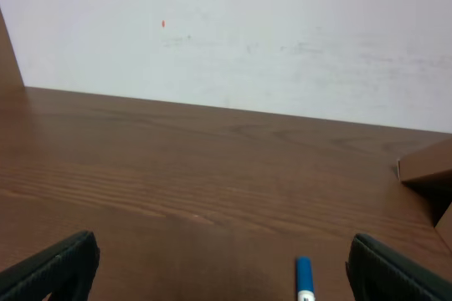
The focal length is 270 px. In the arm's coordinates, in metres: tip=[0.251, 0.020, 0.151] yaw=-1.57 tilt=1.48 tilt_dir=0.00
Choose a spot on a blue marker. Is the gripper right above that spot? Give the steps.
Blue marker: pixel (304, 268)
Going straight down, the gripper lands: below the picture
Offset right in the picture ≈ 0.095 m
Offset up in the picture ≈ 0.106 m
Picture right, in the arm's axes = (cos(yaw), sin(yaw)) = (cos(-1.57), sin(-1.57)) = (0.001, -1.000)
Picture up, in the arm's axes = (-sin(yaw), cos(yaw)) = (1.000, 0.001)
Move = offset right * picture right + offset up * picture up = 0.095 * (0.001, -1.000) + 0.106 * (1.000, 0.001) = (0.106, -0.095) m
Target = tip + move = (0.251, 0.020) + (0.106, -0.095) = (0.357, -0.075) m
Distance to move = sqrt(0.106^2 + (-0.095)^2) = 0.142 m
Lined up (within 0.02 m)? 0.142 >= 0.02, so no
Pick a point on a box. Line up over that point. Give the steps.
Box: pixel (443, 167)
Going straight down, the gripper lands: below the picture
Offset right in the picture ≈ 0.286 m
Offset up in the picture ≈ 0.216 m
Picture right, in the arm's axes = (cos(yaw), sin(yaw)) = (cos(-1.57), sin(-1.57)) = (0.001, -1.000)
Picture up, in the arm's axes = (-sin(yaw), cos(yaw)) = (1.000, 0.001)
Move = offset right * picture right + offset up * picture up = 0.286 * (0.001, -1.000) + 0.216 * (1.000, 0.001) = (0.216, -0.286) m
Target = tip + move = (0.251, 0.020) + (0.216, -0.286) = (0.467, -0.266) m
Distance to move = sqrt(0.216^2 + (-0.286)^2) = 0.358 m
Lined up already (within 0.02 m)? 0.358 >= 0.02, so no
